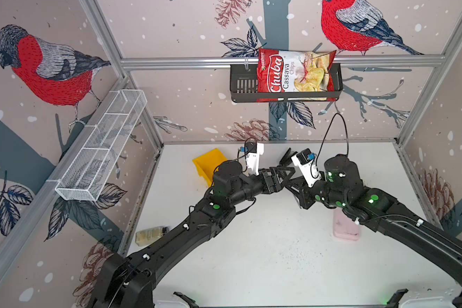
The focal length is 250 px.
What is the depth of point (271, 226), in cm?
96.2
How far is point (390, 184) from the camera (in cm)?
107.7
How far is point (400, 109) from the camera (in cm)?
114.8
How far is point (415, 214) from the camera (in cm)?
50.9
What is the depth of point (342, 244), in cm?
91.2
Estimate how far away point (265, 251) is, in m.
0.900
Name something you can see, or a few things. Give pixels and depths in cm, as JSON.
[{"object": "red cassava chips bag", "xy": [283, 75], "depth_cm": 89.7}]
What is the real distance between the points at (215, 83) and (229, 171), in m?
0.546
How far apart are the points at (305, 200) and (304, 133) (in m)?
0.649
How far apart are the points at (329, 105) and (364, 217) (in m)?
0.716
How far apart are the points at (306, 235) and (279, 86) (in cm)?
54.3
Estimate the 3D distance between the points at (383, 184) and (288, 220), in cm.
44.2
